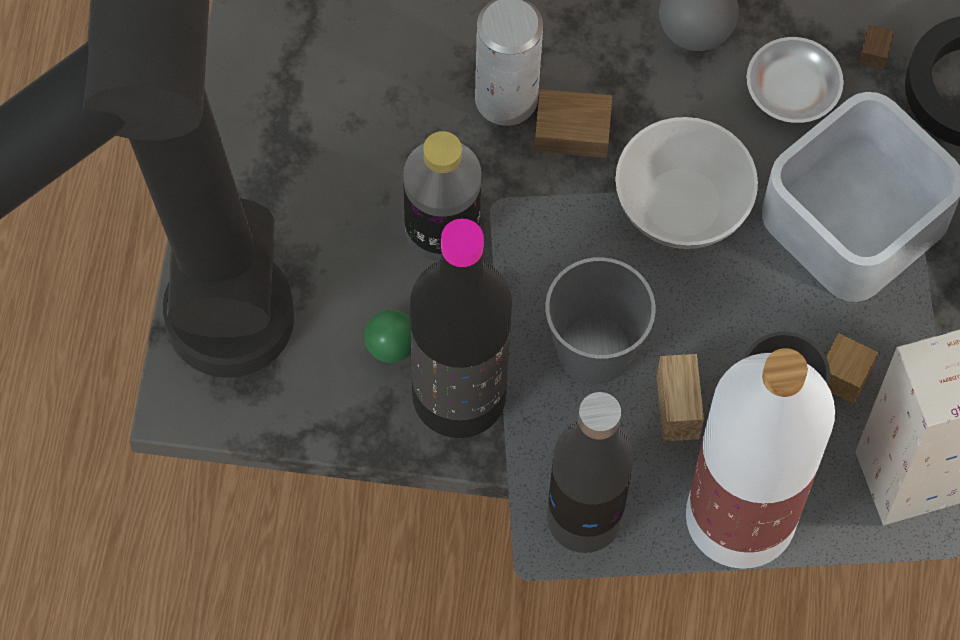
Please determine whether point column 60, row 502 is closer to the camera than point column 501, row 368. (Y/N)
Answer: N
From the camera, how far is the bottle at column 590, row 477?
Answer: Its depth is about 6.8 ft.
camera to the bin at column 861, row 196 distance pls
Answer: It's about 7.6 ft away.
What is the distance between the bin at column 861, row 196 and the bowl at column 686, row 182, measured point to point?
Answer: I get 0.5 ft.
Give the depth of the bowl at column 686, row 182 relative to the camera.
Answer: Approximately 7.6 ft.
Of point column 264, row 210 and point column 66, row 325, which sits deeper in the scene?
Answer: That would be point column 66, row 325.
